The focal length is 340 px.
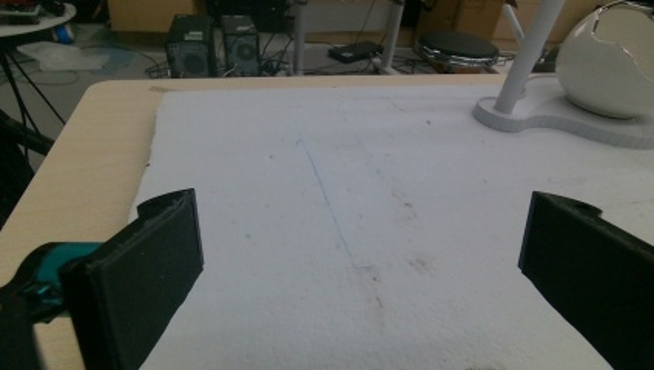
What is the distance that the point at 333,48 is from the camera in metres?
2.341

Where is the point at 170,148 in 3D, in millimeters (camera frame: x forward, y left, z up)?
(287, 135, 31)

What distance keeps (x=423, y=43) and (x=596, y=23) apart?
3.198ft

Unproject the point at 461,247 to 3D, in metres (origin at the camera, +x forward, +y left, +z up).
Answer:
(0.230, -0.093, -0.043)

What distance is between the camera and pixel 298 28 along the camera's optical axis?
1.709 meters

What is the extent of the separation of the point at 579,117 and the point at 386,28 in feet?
6.057

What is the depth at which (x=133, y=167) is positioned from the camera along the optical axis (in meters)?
0.293

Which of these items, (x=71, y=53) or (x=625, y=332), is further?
(x=71, y=53)

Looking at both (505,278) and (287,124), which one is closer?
(505,278)

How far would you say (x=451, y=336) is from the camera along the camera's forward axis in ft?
0.590

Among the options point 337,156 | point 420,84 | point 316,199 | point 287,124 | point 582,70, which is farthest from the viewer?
point 420,84

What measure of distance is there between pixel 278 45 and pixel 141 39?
0.889 m

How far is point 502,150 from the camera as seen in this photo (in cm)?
33.4

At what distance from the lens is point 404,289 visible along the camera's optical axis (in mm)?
201

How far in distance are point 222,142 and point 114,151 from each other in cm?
10.3

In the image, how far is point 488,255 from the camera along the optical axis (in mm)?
227

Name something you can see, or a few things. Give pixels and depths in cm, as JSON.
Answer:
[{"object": "bowl", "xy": [610, 70], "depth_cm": 34.6}]

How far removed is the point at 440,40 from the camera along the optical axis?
1283 mm
